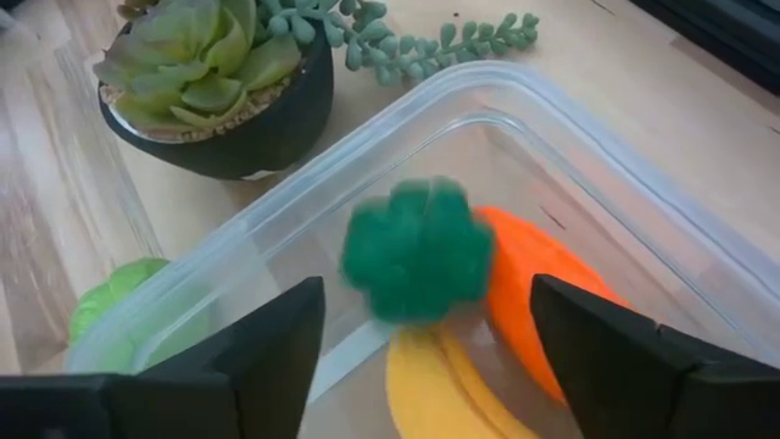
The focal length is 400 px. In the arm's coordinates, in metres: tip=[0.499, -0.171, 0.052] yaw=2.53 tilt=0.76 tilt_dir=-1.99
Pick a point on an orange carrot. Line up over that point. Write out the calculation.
Orange carrot: at (514, 271)
Spot straight below the gripper: (434, 298)
Gap right in the picture ≈ 0.026 m
Gap up in the picture ≈ 0.010 m
Picture right, in the arm's axes = (cos(yaw), sin(yaw)) = (cos(2.53), sin(2.53)) = (-0.819, 0.574)
Picture up, in the arm's axes = (-sin(yaw), cos(yaw)) = (-0.574, -0.819)
Move = gap right * picture right + gap up * picture up = 0.026 * (-0.819, 0.574) + 0.010 * (-0.574, -0.819) = (-0.027, 0.007) m
Target = tip + move = (0.499, -0.171) + (-0.027, 0.007) = (0.472, -0.164) m
Length of the move = sqrt((-0.027)^2 + 0.007^2) = 0.028 m
Lined up before moving (within 0.02 m)? 0.028 >= 0.02, so no
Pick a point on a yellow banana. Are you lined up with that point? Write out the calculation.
Yellow banana: at (445, 384)
Spot straight below the gripper: (434, 298)
Gap right in the picture ≈ 0.001 m
Gap up in the picture ≈ -0.025 m
Picture right, in the arm's axes = (cos(yaw), sin(yaw)) = (cos(2.53), sin(2.53)) = (-0.819, 0.574)
Picture up, in the arm's axes = (-sin(yaw), cos(yaw)) = (-0.574, -0.819)
Move = gap right * picture right + gap up * picture up = 0.001 * (-0.819, 0.574) + (-0.025) * (-0.574, -0.819) = (0.014, 0.021) m
Target = tip + move = (0.499, -0.171) + (0.014, 0.021) = (0.513, -0.150) m
Length of the move = sqrt(0.014^2 + 0.021^2) = 0.025 m
Lined up (within 0.02 m)? 0.025 >= 0.02, so no
